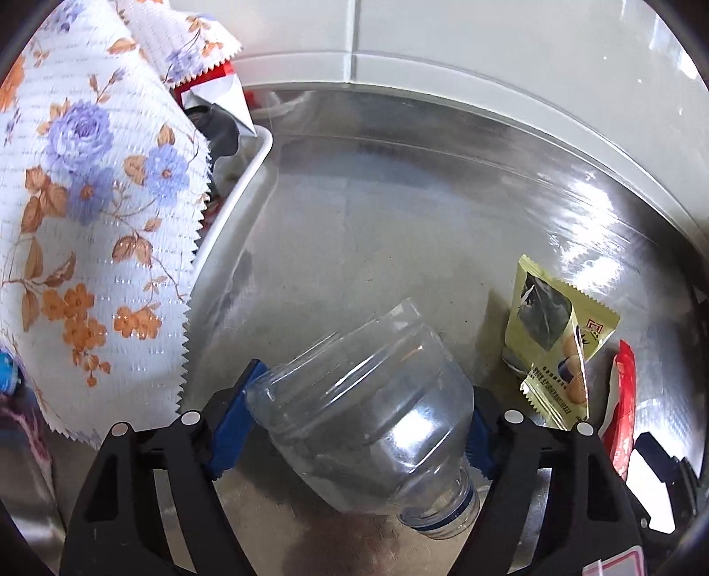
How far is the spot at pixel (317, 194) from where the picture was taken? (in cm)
Maybe 18.0 cm.
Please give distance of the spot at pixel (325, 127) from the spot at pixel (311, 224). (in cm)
The distance is about 11.7 cm.
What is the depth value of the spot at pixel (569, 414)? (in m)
0.086 m or so.
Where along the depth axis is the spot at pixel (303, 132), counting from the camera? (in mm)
The depth is 219 mm.
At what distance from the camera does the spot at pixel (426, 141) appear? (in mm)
Maybe 212 mm.
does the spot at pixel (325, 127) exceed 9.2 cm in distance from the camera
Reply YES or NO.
YES
